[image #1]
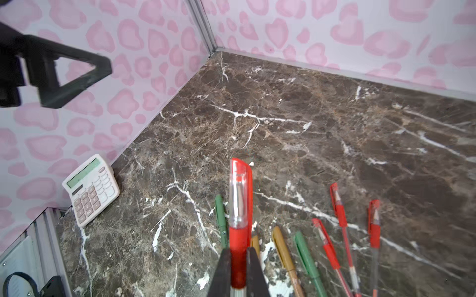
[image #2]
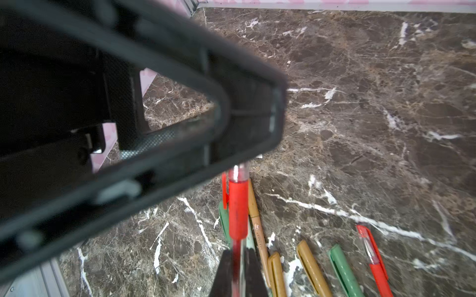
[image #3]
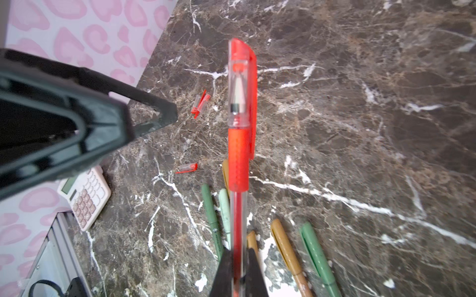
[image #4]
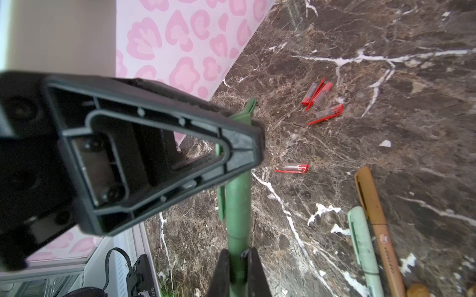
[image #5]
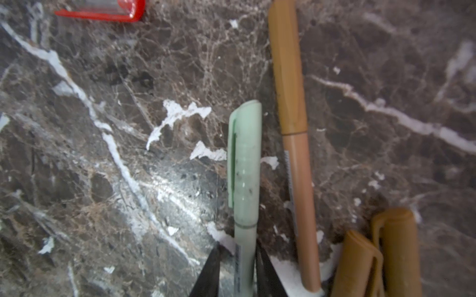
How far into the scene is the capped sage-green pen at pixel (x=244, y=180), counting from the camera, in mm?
80 mm.
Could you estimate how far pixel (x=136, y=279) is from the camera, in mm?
108 mm.
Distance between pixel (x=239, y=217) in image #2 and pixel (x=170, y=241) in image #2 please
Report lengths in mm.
266 mm.
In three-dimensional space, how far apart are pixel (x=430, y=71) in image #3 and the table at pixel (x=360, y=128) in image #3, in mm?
89 mm.
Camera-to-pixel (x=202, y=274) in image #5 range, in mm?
71 mm.
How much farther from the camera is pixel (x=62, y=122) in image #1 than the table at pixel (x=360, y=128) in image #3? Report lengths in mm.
239 mm.
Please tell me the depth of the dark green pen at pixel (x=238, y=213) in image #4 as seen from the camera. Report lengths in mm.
80 mm.
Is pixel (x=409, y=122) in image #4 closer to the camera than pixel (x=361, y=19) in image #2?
Yep.
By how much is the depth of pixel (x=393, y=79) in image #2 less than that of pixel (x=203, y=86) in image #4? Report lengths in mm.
280 mm.
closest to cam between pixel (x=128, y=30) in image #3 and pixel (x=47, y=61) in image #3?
Pixel (x=47, y=61) in image #3.
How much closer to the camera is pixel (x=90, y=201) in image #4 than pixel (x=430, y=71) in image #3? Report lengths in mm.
116 mm.
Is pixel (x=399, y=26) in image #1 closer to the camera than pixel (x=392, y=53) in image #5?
Nope.
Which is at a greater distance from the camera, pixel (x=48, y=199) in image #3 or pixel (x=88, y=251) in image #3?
Pixel (x=48, y=199) in image #3.
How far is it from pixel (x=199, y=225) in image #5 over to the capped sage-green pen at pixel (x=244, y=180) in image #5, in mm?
44 mm.
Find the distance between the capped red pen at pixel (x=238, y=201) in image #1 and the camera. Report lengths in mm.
94 mm.
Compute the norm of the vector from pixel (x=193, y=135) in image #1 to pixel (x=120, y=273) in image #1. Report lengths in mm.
315 mm.
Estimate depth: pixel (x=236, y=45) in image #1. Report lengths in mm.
599 mm.
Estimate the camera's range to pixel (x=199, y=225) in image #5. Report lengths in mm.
100 mm.
